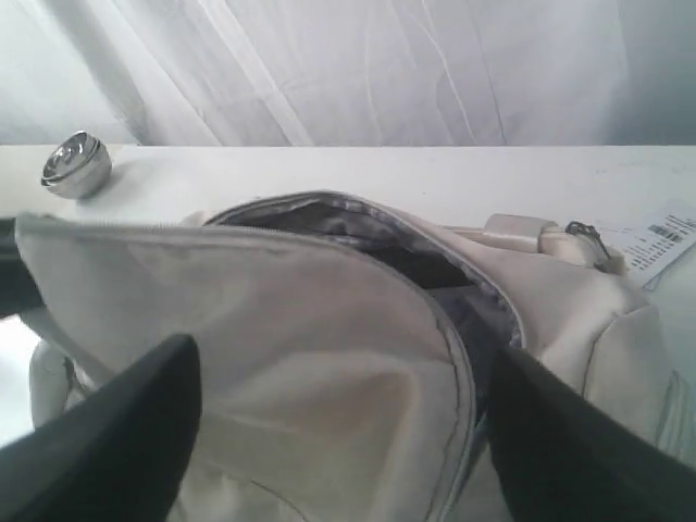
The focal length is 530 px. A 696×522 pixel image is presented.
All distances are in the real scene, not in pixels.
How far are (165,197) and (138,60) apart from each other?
0.322 meters

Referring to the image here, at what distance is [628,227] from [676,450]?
1.010 feet

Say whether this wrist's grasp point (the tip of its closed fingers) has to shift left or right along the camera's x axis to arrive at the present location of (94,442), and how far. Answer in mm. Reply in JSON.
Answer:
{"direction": "left", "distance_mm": 34}

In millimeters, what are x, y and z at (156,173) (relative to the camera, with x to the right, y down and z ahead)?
(-376, -129, 1063)

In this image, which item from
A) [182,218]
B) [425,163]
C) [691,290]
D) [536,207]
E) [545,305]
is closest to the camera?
[545,305]

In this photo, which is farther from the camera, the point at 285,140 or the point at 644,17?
the point at 285,140

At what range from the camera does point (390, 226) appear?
393 millimetres

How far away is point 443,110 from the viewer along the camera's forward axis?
2.484 feet

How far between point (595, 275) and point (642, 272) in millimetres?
204

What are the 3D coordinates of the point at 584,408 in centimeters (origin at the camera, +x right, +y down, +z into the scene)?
(4.0, 2.9, 9.1)

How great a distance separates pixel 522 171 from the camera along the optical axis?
0.628 m

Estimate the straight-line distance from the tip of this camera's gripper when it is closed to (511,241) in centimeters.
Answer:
25.4

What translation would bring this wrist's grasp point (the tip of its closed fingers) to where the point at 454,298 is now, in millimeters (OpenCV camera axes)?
(77, 10, 258)

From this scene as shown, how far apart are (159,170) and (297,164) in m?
0.360

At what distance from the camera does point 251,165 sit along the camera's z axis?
36.20 inches

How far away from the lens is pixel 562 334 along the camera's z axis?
0.288 meters

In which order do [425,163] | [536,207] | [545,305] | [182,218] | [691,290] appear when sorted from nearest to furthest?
[545,305] → [691,290] → [536,207] → [425,163] → [182,218]

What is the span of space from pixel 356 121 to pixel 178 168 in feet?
1.256

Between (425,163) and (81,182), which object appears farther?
(81,182)

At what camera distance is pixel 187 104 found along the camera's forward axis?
1.121 m

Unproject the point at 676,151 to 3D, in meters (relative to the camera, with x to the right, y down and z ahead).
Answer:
(0.338, -0.089, 0.553)

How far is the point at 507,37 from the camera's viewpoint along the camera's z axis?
62.2 centimetres

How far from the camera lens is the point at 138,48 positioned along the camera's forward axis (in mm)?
1062

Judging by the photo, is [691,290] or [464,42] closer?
[691,290]

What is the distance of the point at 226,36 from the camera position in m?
0.890

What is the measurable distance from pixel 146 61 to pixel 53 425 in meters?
1.130

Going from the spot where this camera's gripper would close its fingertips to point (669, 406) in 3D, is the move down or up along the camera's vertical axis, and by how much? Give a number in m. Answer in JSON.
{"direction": "down", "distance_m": 0.048}
